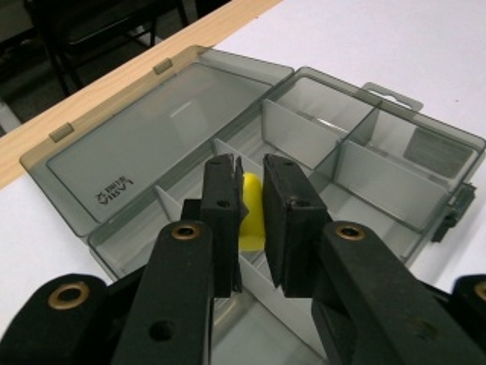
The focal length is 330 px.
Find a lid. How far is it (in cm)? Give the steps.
Location: (102, 158)
Opposite edges: (51, 199), (236, 56)
Apparent span = √((236 − 51)² + (199 − 56)²) = 234 px
True span ≈ 20.1 cm
Distance from the camera = focal length × true span ÷ apparent span = 330 × 20.1 ÷ 234 = 28.3 cm
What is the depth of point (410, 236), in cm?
20.1
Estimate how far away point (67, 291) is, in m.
0.062
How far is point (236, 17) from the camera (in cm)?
43.9
